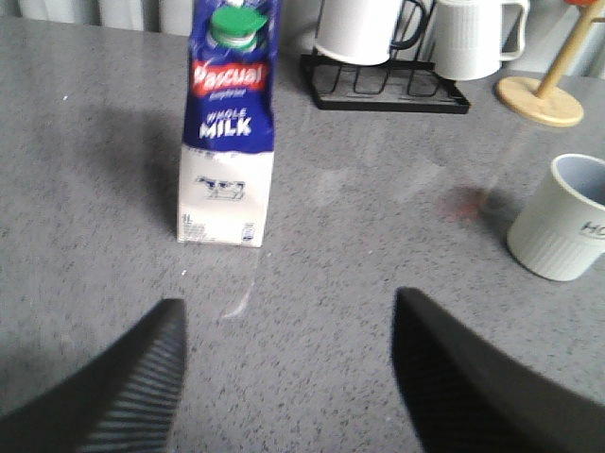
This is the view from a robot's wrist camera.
viewer distance to the spot at pixel x=6, y=304	33.9 cm.
viewer distance to the spot at pixel x=475, y=283	43.1 cm.
viewer distance to the spot at pixel x=286, y=286	39.2 cm.
viewer distance to the spot at pixel x=216, y=136	32.6 cm.
viewer distance to the spot at pixel x=127, y=310	35.1 cm.
